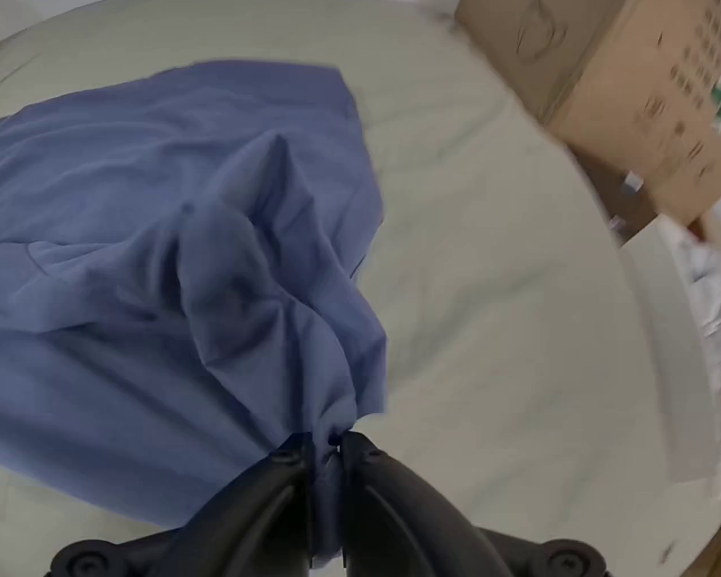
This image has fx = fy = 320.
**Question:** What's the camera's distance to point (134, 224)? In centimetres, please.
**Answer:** 16.3 cm.

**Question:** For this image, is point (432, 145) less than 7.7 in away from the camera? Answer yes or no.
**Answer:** No.

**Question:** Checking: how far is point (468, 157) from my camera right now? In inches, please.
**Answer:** 11.2 in.

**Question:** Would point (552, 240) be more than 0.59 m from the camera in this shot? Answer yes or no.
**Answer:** No.

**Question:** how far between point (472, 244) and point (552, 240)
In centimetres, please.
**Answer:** 10.1 cm.

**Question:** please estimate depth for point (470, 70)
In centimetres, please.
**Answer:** 42.6 cm.

